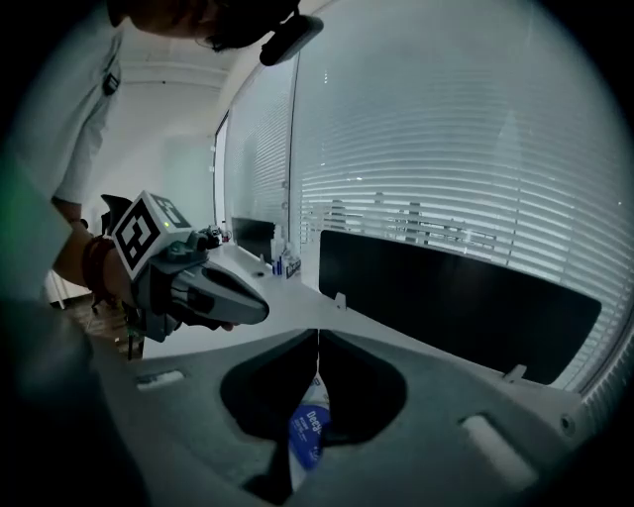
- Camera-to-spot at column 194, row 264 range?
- 0.151m
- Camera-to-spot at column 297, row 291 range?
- 0.585m
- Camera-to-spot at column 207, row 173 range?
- 1.681m
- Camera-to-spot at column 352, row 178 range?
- 0.398m
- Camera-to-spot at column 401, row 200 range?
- 0.320m
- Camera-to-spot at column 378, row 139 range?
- 0.314m
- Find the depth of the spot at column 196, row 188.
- 1.667m
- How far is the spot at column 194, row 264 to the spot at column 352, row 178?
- 0.418m
